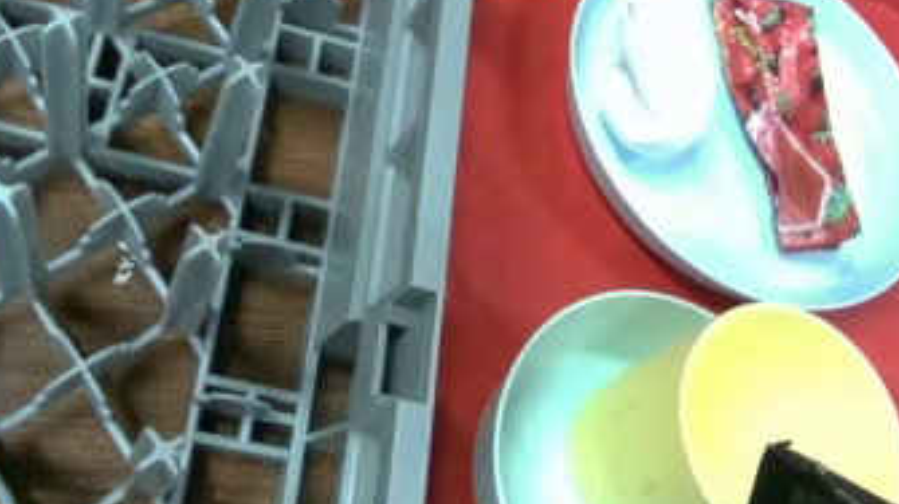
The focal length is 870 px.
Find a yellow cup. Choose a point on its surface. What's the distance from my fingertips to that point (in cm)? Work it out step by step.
Where the fingertips would meet: at (320, 494), depth ≈ 9.5 cm
Yellow cup: at (771, 382), depth ≈ 25.4 cm
Forward = object depth − fingertip depth = 25.4 − 9.5 = 15.9 cm
Right of the fingertips ≈ 13.1 cm
Down from the fingertips ≈ 2.4 cm
Distance = √(forward² + right² + down²) = √(15.9² + 13.1² + 2.4²) = 20.7 cm
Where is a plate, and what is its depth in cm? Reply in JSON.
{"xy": [688, 197], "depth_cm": 37.4}
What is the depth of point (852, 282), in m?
0.367
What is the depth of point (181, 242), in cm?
31.3
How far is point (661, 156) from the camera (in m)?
0.372
